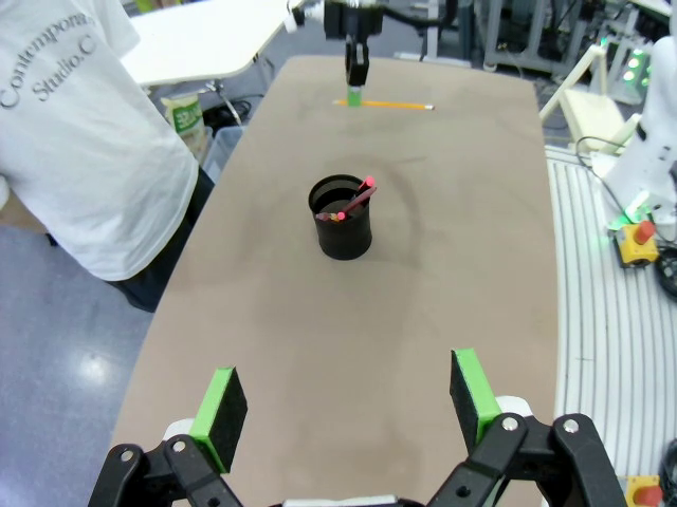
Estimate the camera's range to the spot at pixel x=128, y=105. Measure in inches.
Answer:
23.1 inches
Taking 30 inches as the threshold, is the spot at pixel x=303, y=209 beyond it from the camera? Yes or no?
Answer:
No
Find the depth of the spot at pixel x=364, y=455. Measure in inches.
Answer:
17.2 inches
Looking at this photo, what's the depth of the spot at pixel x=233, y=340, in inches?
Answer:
20.8 inches
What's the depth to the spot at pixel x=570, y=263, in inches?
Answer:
26.8 inches
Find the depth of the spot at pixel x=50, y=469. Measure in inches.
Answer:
49.8 inches
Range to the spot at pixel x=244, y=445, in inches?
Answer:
17.9 inches
